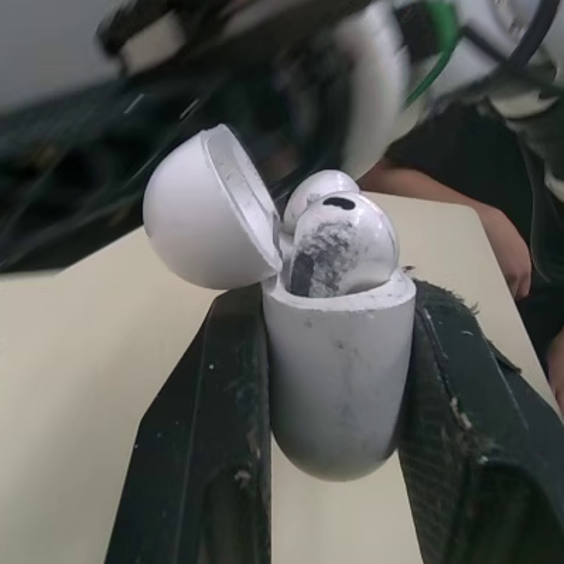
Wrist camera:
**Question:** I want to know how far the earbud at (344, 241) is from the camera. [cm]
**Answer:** Roughly 7.2 centimeters.

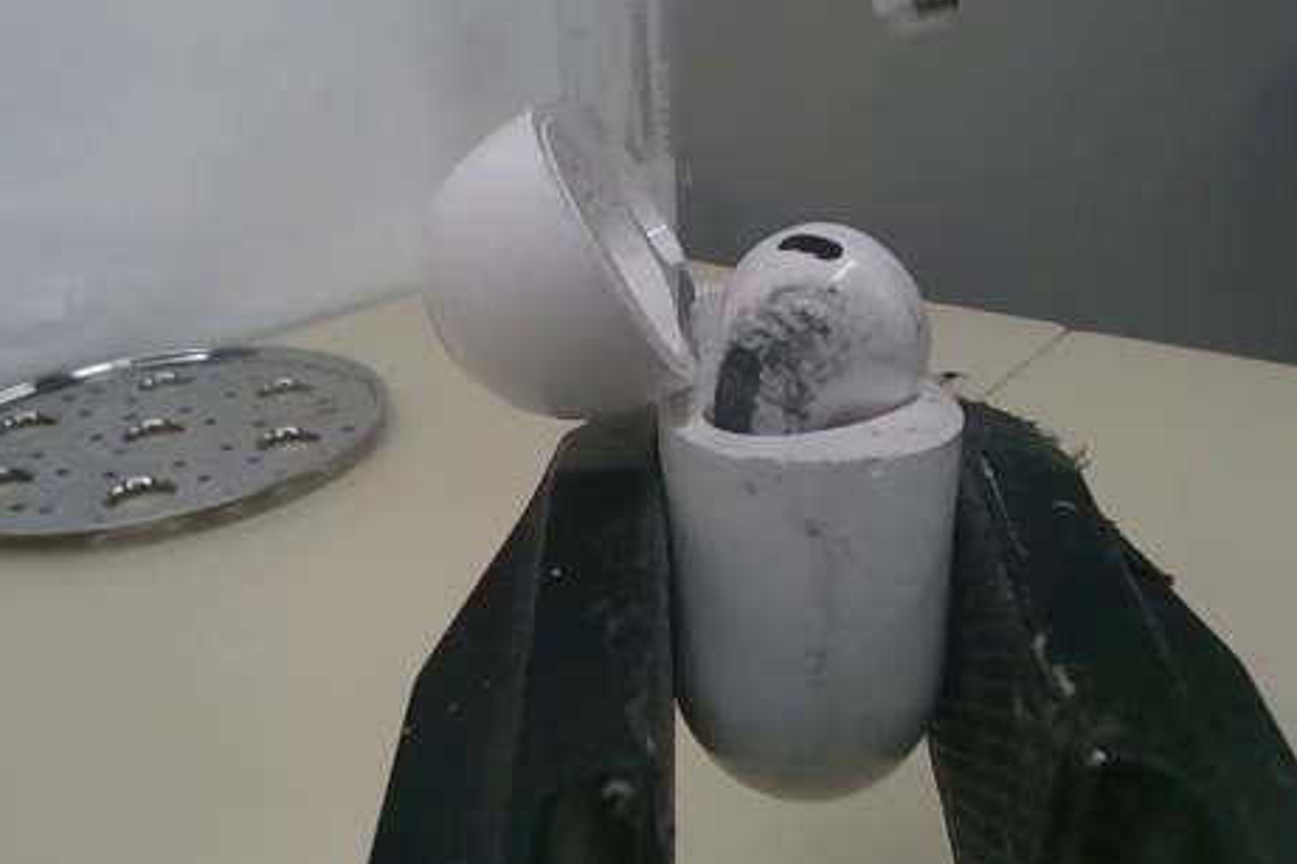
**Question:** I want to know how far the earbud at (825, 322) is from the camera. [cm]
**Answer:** Roughly 7.2 centimeters.

